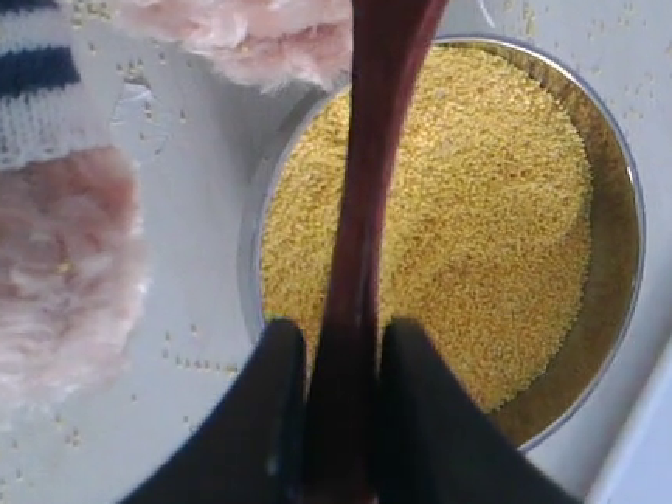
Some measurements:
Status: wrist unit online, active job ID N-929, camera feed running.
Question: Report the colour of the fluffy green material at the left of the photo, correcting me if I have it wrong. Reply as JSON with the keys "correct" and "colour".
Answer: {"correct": false, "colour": "pink"}

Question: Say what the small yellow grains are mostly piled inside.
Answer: A round metal bowl

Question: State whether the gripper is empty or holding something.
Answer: Holding something

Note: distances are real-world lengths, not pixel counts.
Question: Can you estimate how far the point at x=211, y=138 is from the point at x=478, y=82?
Answer: It's about 0.095 meters.

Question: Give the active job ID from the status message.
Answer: N-929

